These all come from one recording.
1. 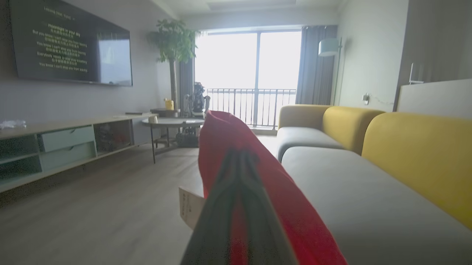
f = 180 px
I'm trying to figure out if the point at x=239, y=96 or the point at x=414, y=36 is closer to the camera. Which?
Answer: point at x=414, y=36
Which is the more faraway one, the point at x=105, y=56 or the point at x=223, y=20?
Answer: point at x=223, y=20
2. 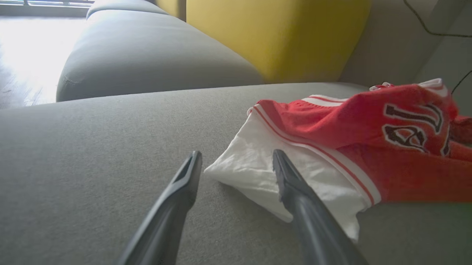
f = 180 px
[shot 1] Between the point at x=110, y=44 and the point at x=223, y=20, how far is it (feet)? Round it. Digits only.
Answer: 7
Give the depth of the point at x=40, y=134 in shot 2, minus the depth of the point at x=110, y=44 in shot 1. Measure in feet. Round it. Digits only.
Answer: -6
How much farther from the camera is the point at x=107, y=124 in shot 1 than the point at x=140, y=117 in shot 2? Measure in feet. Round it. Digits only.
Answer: 6
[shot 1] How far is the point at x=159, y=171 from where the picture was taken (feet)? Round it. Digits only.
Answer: 6
